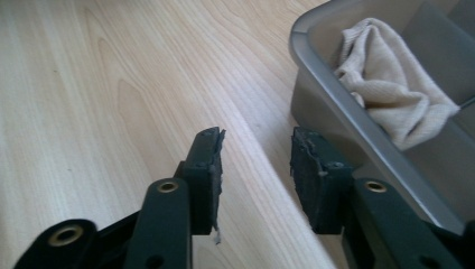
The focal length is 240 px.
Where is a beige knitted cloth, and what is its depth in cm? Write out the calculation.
Pixel: (390, 84)
Opposite edges: (346, 29), (433, 136)
Size in pixels = sqrt((433 - 346)^2 + (136 - 29)^2) = 138 px
Actual size: about 7.9 cm
Distance = focal length * actual size / size in pixels = 240 * 7.9 / 138 = 13.7 cm
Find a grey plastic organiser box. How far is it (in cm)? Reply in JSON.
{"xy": [444, 172], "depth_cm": 17.7}
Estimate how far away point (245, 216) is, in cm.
17.0
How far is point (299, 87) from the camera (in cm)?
16.5
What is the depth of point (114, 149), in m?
0.194
